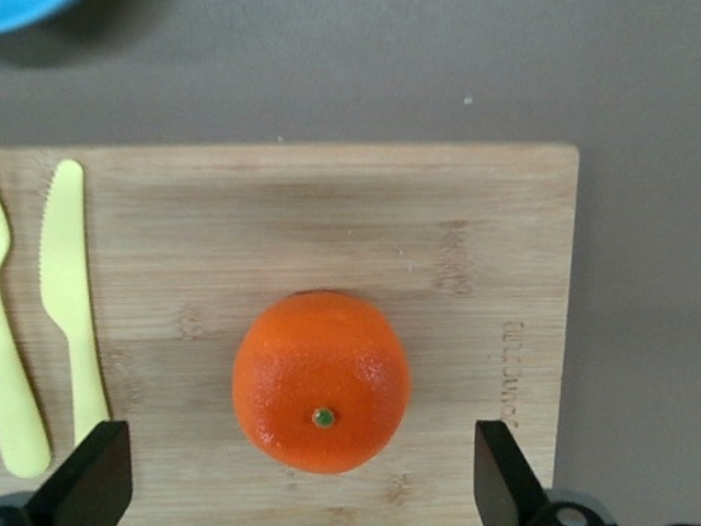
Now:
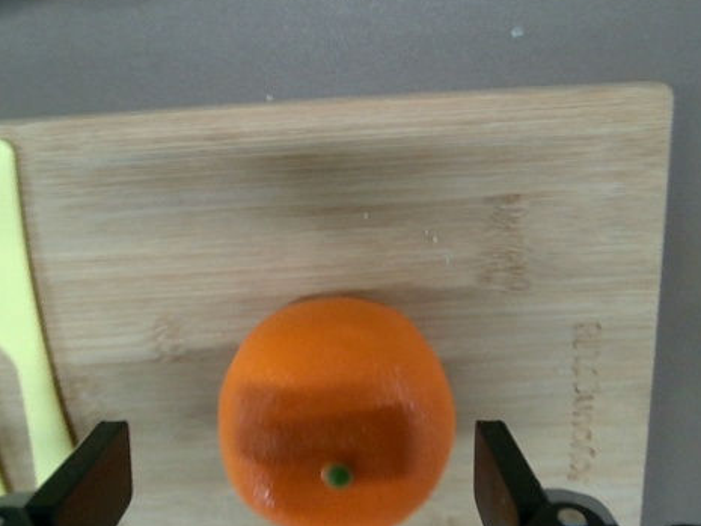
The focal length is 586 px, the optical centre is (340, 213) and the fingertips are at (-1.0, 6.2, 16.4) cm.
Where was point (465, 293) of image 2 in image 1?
[422, 294]
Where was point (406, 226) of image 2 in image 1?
[379, 241]
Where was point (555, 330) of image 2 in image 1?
[489, 326]
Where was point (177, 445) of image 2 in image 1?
[190, 408]
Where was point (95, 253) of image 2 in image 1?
[138, 252]
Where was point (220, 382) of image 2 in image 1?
[231, 353]
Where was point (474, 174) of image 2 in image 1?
[432, 204]
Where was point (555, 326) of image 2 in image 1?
[490, 323]
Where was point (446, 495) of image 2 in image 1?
[403, 456]
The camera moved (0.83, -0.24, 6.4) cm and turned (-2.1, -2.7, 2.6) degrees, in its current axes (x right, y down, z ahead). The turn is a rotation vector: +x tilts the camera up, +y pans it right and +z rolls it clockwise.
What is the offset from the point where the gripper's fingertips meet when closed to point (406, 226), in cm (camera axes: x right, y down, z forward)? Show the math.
Same point in image 1: (379, 241)
Lens distortion: small
Corrected for the turn = (379, 241) rotated by (2.1, 2.7, -2.6) degrees = (408, 217)
Disparity in y = 217 - 226 = -9 px, too small to triangulate
Depth ≈ 20.3 cm
Right of the camera = (x - centre x) * depth / focal length = (406 - 340) * 20.3 / 586 = 2.3 cm
Down from the camera = (y - centre y) * depth / focal length = (226 - 213) * 20.3 / 586 = 0.5 cm
Offset = (right, down, depth) - fingertips = (2.3, 0.5, 20.3) - (-1.0, 6.2, 16.4) = (3.3, -5.7, 3.9) cm
Would the fingertips close on that exact spot? no
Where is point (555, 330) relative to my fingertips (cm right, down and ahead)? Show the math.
Same point in image 1: (489, 326)
Lens distortion: small
Corrected for the turn = (489, 326) rotated by (2.1, 2.7, -2.6) degrees = (522, 298)
Disparity in x = 522 - 555 = -33 px
Pixels from centre = 522 - 340 = 182 px
Depth = (focal length * move right - pixels from centre * move ahead) / disparity = (586 * 0.83 - 182 * 6.4) / (-33) = (486.38 - 1164.8) / (-33) = -678.42 / (-33) = 20.6 cm
Right of the camera = (x - centre x) * depth / focal length = (555 - 340) * 20.6 / 586 = 7.6 cm
Down from the camera = (y - centre y) * depth / focal length = (330 - 213) * 20.6 / 586 = 4.1 cm
Offset = (right, down, depth) - fingertips = (7.6, 4.1, 20.6) - (-1.0, 6.2, 16.4) = (8.6, -2.1, 4.2) cm
Would the fingertips close on that exact spot? no
